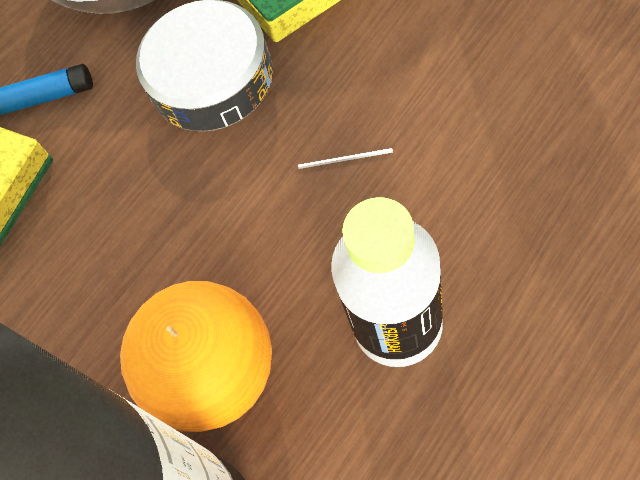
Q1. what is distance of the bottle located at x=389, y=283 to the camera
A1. Maybe 35.1 cm.

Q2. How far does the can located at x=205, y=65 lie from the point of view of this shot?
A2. I'd say 50.5 cm.

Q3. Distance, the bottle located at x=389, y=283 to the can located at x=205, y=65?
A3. Looks like 22.5 cm.

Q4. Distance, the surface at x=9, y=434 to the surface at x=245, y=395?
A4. Just about 21.0 cm.

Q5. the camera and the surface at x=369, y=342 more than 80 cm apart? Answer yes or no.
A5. no

